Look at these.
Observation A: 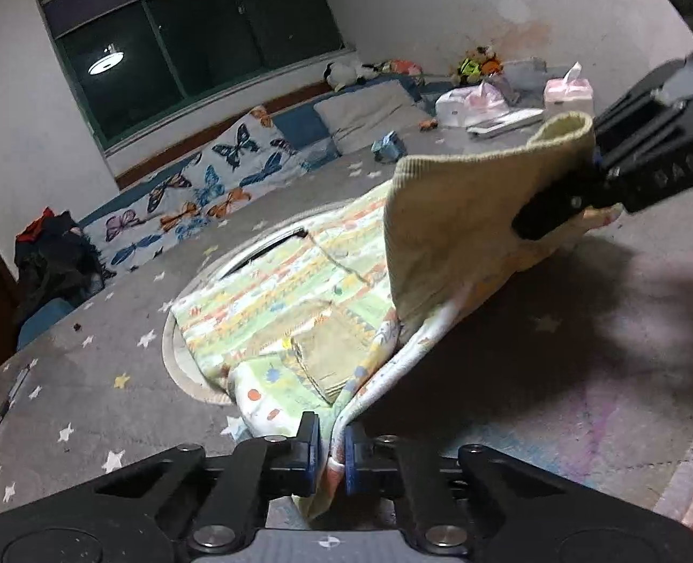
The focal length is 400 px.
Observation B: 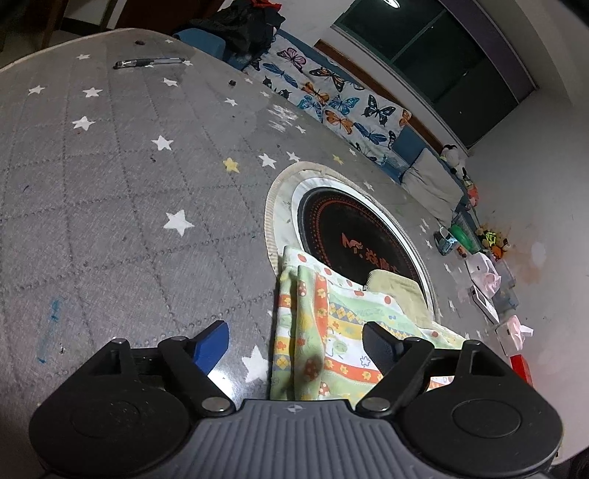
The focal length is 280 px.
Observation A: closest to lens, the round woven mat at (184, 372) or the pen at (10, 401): round woven mat
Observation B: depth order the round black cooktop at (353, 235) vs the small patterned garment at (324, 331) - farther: round black cooktop
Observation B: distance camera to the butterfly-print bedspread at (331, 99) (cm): 157.8
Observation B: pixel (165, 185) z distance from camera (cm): 19.9
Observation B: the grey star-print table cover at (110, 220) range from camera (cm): 15.4
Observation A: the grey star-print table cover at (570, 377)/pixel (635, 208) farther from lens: grey star-print table cover at (570, 377)
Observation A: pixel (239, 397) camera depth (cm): 21.3
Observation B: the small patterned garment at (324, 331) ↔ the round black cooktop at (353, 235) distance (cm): 18.0
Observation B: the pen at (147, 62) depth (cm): 27.8
